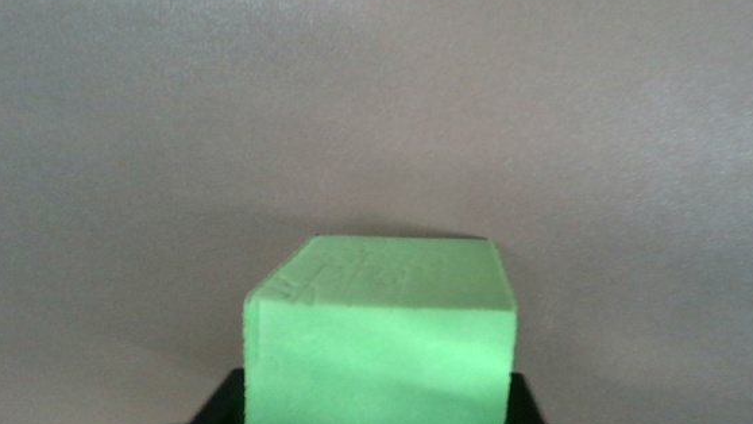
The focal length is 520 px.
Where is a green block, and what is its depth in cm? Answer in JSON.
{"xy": [381, 338], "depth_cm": 10.2}
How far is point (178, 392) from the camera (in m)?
0.18
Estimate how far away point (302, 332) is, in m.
0.10
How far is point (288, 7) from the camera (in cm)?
15.6
